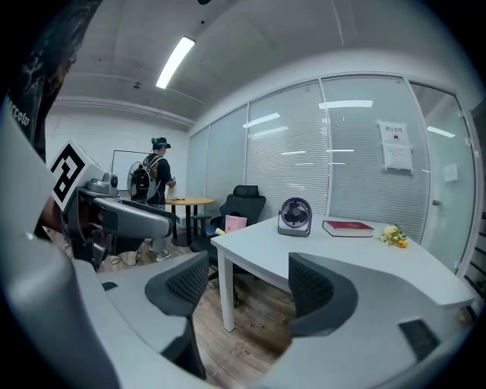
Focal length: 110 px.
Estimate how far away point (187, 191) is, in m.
3.046
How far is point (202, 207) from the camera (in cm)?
253.0
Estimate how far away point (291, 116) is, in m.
1.179
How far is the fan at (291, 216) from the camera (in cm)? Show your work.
Real size ≈ 16.5 cm
Opposite edges: (278, 215), (312, 218)
Size in pixels = sqrt((312 - 278)^2 + (218 - 215)^2) = 34 px
Distance = focal length * real size / size in pixels = 110 * 16.5 / 34 = 53.4 cm
